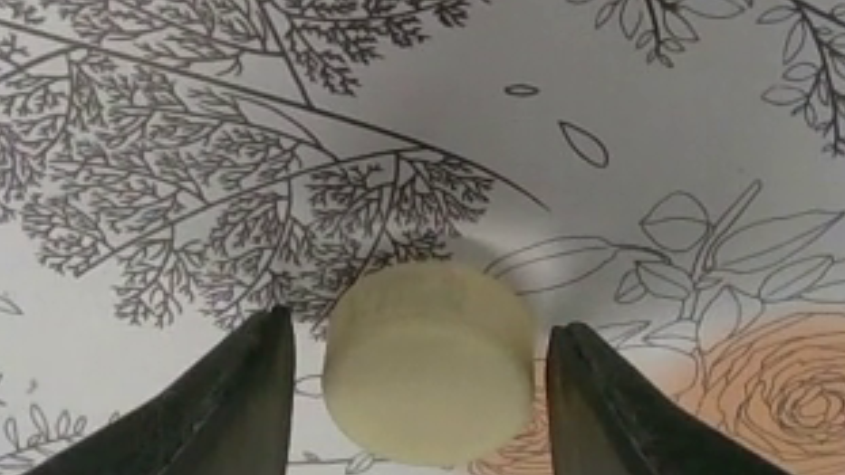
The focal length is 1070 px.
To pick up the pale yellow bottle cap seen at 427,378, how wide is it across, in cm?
~3cm

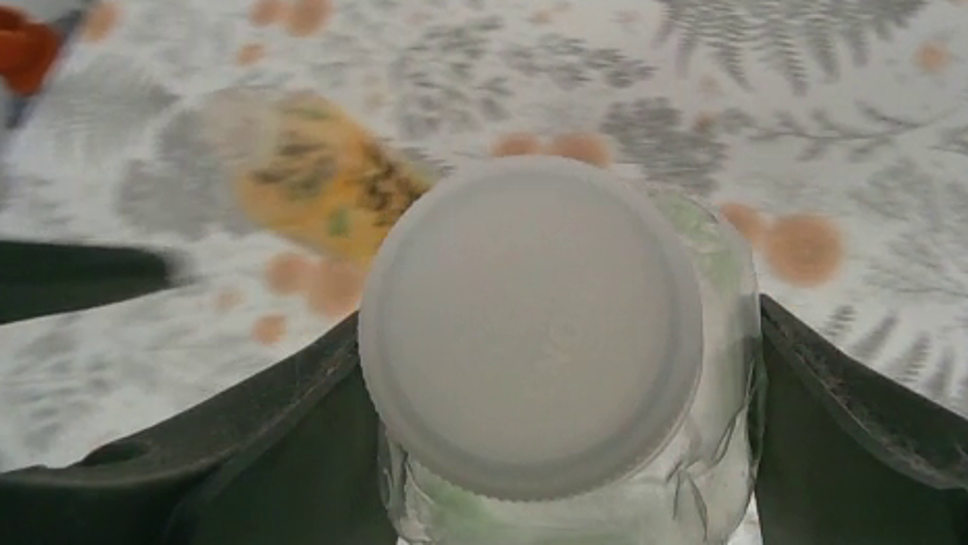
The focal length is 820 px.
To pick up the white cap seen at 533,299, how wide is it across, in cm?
~4cm

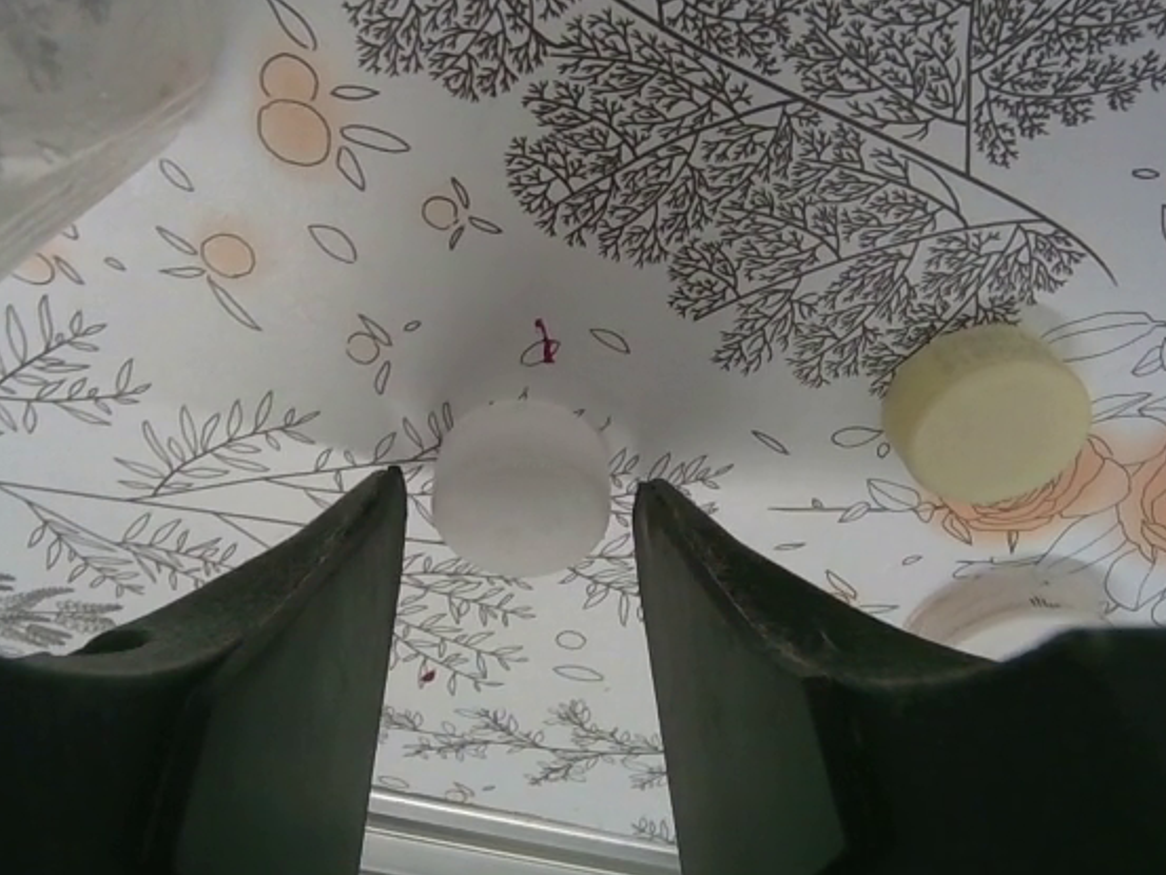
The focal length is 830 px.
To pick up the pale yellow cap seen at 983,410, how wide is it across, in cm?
~3cm

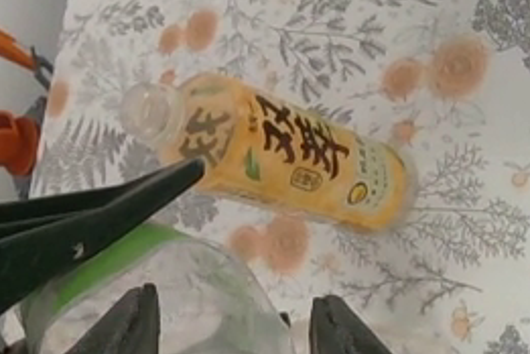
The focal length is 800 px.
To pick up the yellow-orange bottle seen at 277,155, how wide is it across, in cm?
~5cm

